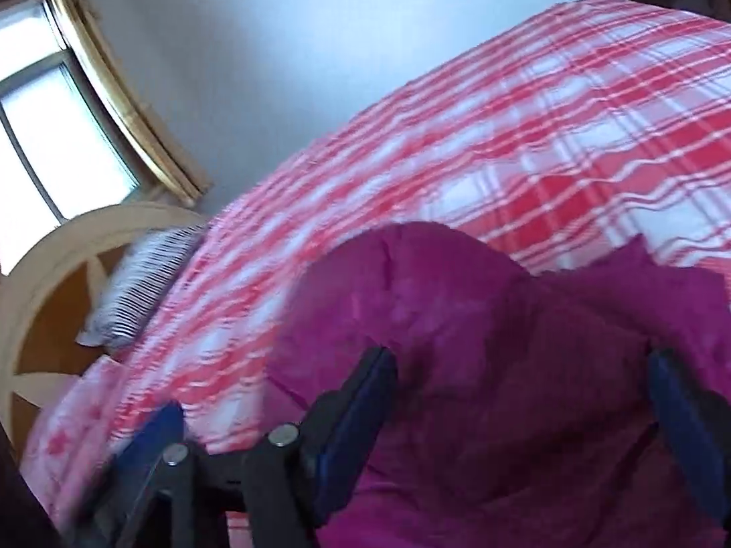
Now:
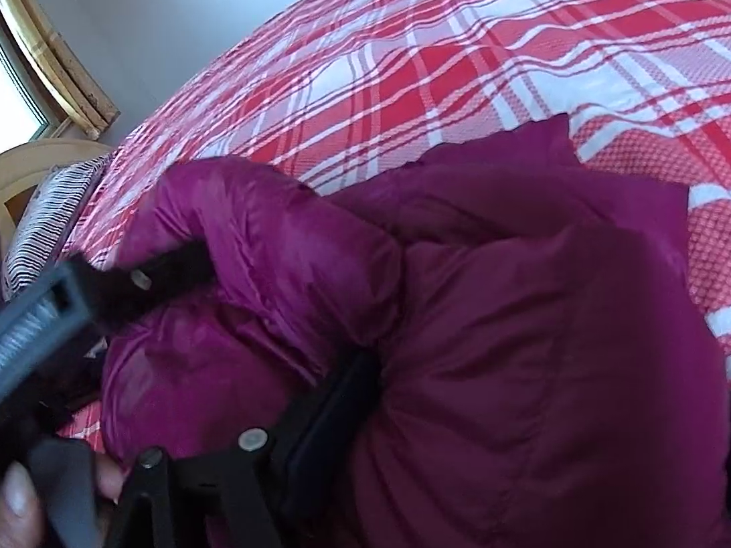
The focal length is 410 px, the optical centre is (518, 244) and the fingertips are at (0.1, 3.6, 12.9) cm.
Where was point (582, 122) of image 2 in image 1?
[672, 251]
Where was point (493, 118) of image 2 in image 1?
[607, 243]
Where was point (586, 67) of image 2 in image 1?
[672, 202]
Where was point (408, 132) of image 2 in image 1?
[542, 253]
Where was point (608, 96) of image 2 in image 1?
[689, 228]
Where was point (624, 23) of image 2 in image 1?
[698, 155]
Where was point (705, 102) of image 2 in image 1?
out of view
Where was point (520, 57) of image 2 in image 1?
[623, 193]
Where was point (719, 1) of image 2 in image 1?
out of view
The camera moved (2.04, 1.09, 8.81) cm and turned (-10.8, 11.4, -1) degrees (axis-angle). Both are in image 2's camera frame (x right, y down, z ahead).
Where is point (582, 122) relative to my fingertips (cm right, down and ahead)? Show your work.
Same point in image 1: (672, 251)
Lens distortion: too large to triangulate
Estimated depth ≈ 17.7 cm
Right of the camera ≈ 2.9 cm
Down from the camera ≈ -5.5 cm
From the fingertips = (right, down, depth) - fingertips = (2.9, -5.5, 17.7) - (0.1, 3.6, 12.9) = (2.8, -9.1, 4.8) cm
Would the fingertips close on that exact spot? no
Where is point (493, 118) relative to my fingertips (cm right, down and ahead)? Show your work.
Same point in image 1: (607, 243)
Lens distortion: too large to triangulate
Estimated depth ≈ 20.1 cm
Right of the camera ≈ -1.3 cm
Down from the camera ≈ -6.4 cm
From the fingertips = (right, down, depth) - fingertips = (-1.3, -6.4, 20.1) - (0.1, 3.6, 12.9) = (-1.4, -10.0, 7.2) cm
Would the fingertips close on that exact spot? no
